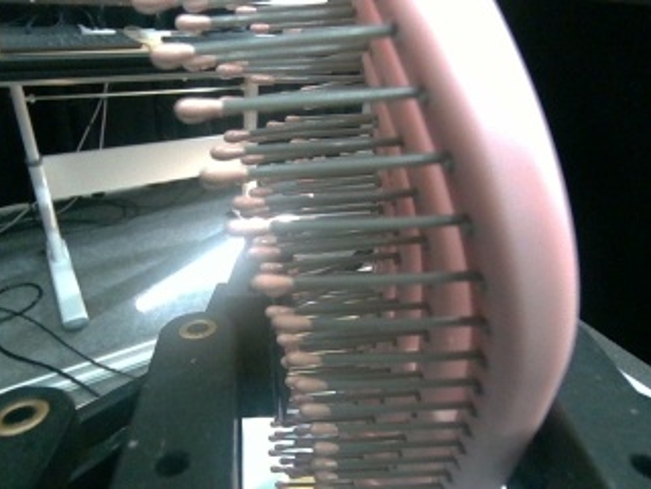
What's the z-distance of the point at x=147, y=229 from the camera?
The camera is 1.803m from the point at x=147, y=229.
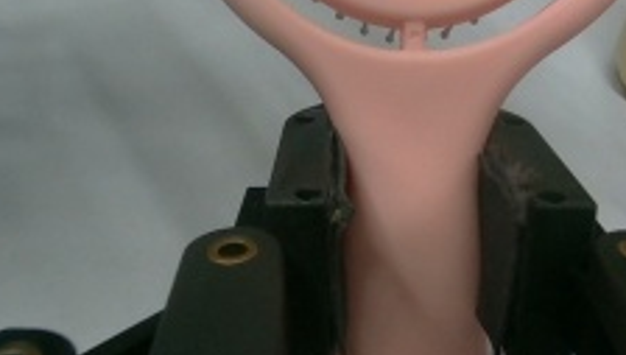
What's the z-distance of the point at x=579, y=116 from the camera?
The camera is 0.231m from the point at x=579, y=116.
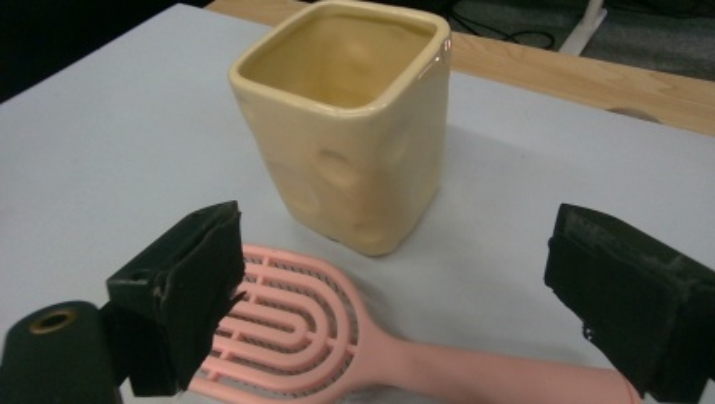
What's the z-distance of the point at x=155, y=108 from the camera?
The camera is 0.350m from the point at x=155, y=108.
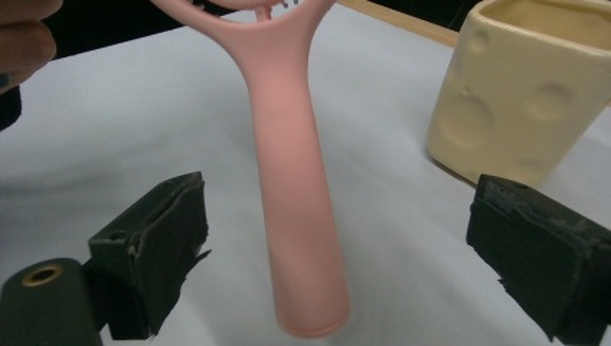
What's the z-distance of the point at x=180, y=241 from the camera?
The camera is 0.078m from the point at x=180, y=241.
